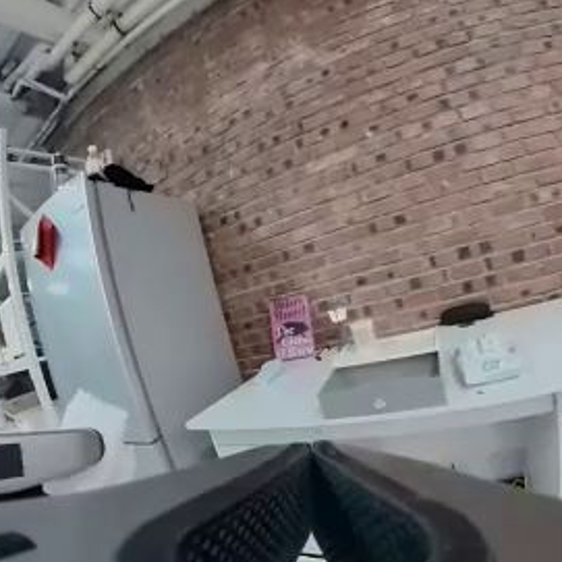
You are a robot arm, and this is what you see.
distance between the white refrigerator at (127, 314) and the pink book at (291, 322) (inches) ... 23
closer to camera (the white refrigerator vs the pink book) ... white refrigerator
